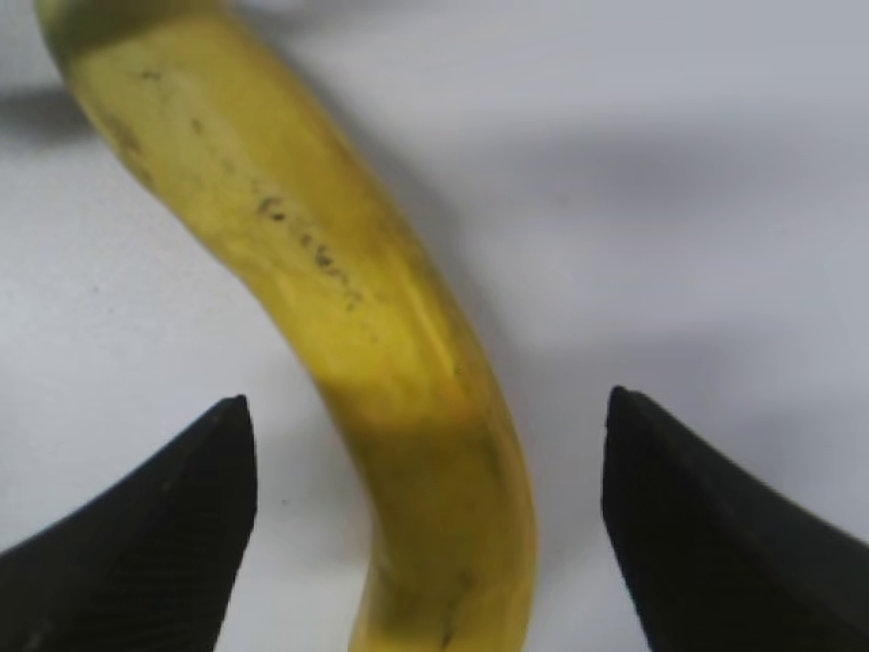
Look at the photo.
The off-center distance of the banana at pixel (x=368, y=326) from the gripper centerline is 0.4 in to the left.
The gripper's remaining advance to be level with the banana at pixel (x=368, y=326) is 0.4 in.
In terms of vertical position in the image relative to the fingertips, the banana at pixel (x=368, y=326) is further up.
